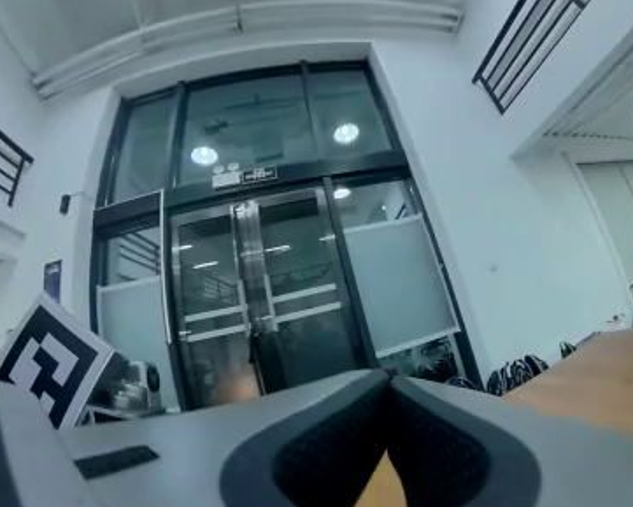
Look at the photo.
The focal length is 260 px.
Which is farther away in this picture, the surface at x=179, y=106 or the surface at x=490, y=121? The surface at x=179, y=106
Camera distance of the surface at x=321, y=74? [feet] 10.2 ft
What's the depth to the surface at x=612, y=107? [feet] 5.2 ft
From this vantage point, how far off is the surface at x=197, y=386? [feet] 7.1 ft
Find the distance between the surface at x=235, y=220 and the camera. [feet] 8.2 ft
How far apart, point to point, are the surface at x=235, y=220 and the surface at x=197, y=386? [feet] 4.9 ft
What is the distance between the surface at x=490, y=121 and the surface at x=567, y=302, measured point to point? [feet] 7.3 ft
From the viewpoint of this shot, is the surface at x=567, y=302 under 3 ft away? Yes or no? No
